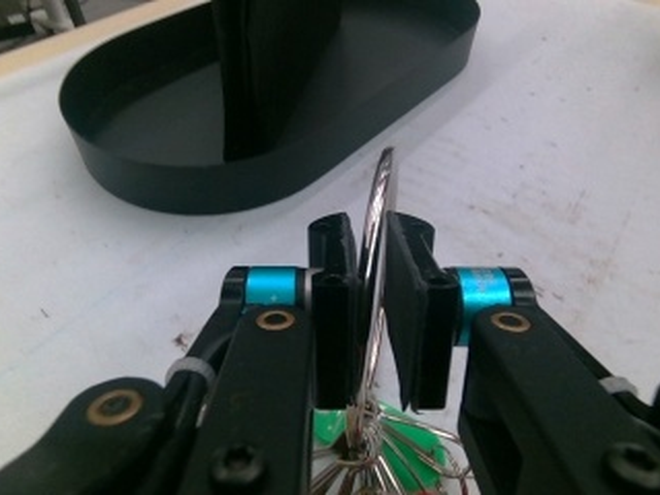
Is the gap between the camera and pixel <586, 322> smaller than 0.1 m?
No.

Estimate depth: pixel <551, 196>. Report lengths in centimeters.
Its depth is about 22.9 cm.

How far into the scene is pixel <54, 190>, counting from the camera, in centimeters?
Pixel <54, 190> sits about 22.3 cm away.

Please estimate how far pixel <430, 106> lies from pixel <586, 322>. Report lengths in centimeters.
That's roughly 16.2 cm.

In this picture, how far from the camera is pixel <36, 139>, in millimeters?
That's 250 mm.

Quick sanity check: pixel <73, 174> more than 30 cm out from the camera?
No.

